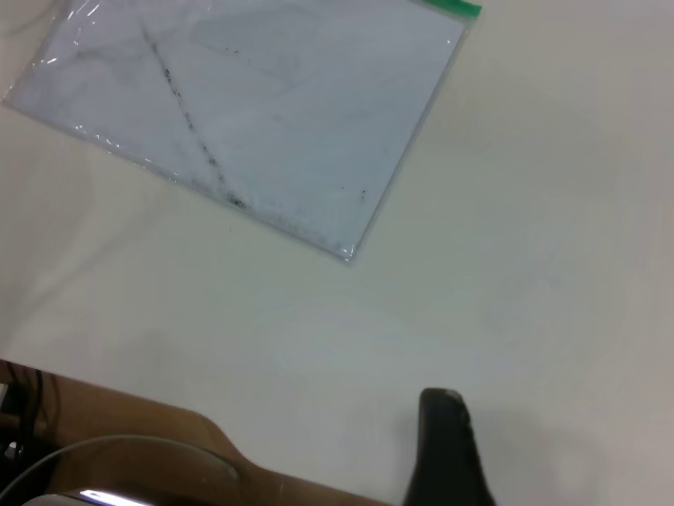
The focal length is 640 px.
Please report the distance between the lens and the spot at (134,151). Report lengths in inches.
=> Depth: 20.6in.
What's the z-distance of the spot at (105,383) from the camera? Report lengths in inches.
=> The spot at (105,383) sits about 19.0in away.
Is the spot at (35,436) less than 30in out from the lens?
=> No
